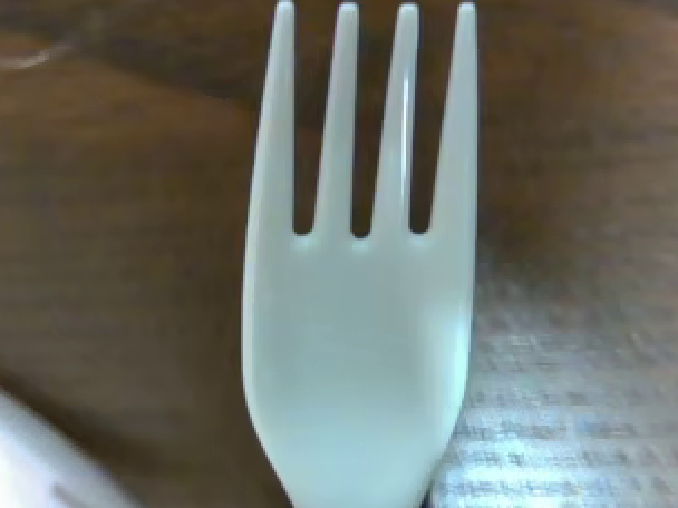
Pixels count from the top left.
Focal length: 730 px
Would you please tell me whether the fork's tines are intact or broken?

Intact.

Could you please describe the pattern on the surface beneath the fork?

The surface has a dark brown, streaky pattern that looks like wood grain.

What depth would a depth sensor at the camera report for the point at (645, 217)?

8.5 centimeters or so.

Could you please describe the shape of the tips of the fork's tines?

The tines taper to narrow, rounded tips.

